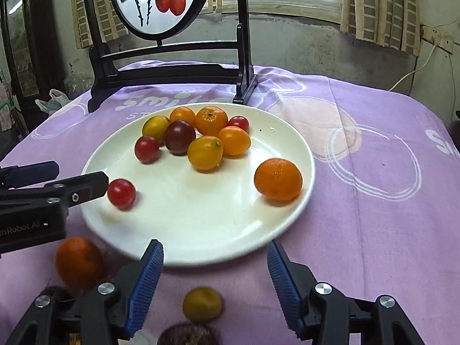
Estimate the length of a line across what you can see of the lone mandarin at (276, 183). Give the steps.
Real size: about 3.9 cm
Edge pixels: (264, 196), (295, 165)
Size in the image = sqrt((295 - 264)^2 + (196 - 165)^2) = 44 px
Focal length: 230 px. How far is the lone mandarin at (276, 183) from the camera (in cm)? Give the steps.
Depth = focal length * real size / size in the image = 230 * 3.9 / 44 = 20.4 cm
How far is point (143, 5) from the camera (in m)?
0.330
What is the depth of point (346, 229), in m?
0.189
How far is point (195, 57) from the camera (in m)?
0.981
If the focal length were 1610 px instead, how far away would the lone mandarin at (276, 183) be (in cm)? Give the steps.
Depth = focal length * real size / size in the image = 1610 * 3.9 / 44 = 142.7 cm
